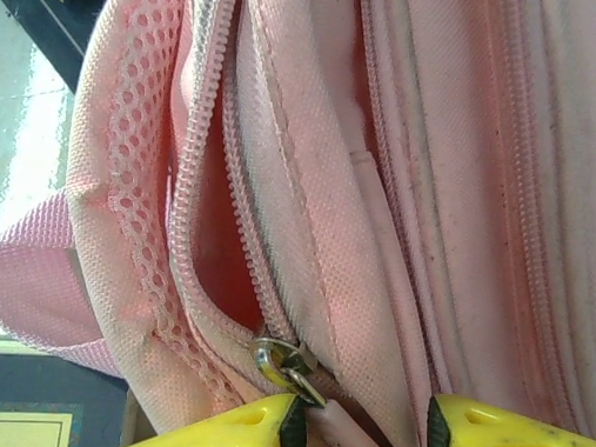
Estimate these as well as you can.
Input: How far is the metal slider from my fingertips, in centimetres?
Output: 2.2
